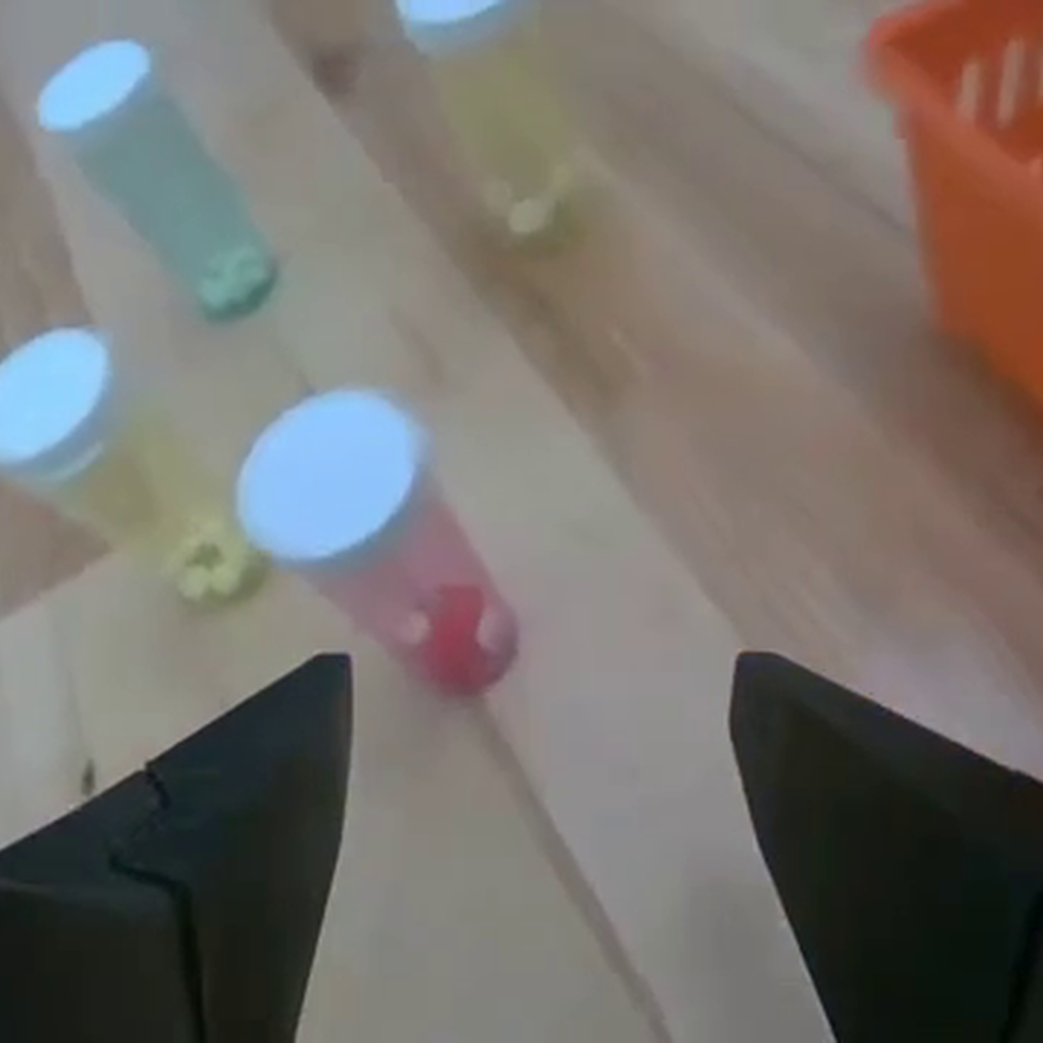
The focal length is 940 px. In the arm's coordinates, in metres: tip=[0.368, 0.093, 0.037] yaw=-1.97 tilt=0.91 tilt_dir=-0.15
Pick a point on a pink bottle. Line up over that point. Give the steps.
Pink bottle: pixel (369, 537)
Spot straight below the gripper: (617, 792)
Error right in the picture ≈ -0.020 m
Error up in the picture ≈ 0.020 m
Picture right, in the arm's axes = (cos(yaw), sin(yaw)) = (cos(-1.97), sin(-1.97)) = (-0.389, -0.921)
Picture up, in the arm's axes = (-sin(yaw), cos(yaw)) = (0.921, -0.389)
Move = error right × picture right + error up × picture up = -0.020 × (-0.389, -0.921) + 0.020 × (0.921, -0.389) = (0.026, 0.011) m
New position = tip + move = (0.368, 0.093) + (0.026, 0.011) = (0.394, 0.104) m
Distance to move = √(0.026² + 0.011²) = 0.028 m
Lined up already (within 0.02 m)? 0.028 ≥ 0.02, so no
